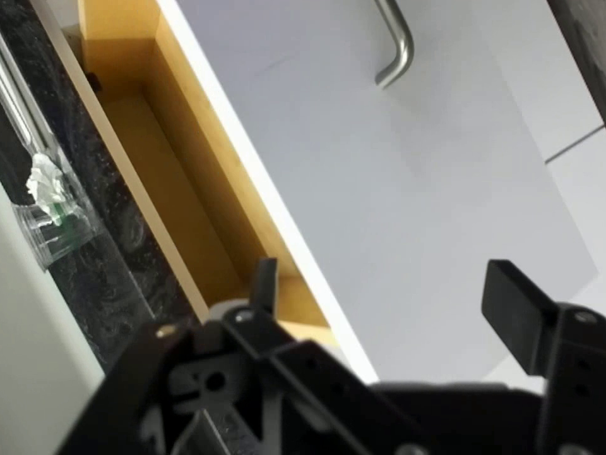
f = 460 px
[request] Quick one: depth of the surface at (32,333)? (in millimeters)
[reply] ~928 mm.
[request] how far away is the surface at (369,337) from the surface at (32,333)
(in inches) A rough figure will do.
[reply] ~36 in.
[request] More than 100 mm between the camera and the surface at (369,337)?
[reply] Yes.
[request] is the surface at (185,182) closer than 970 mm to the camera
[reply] Yes.
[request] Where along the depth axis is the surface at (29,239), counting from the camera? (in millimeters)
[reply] ~620 mm.
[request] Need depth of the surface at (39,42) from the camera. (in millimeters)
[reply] ~449 mm.
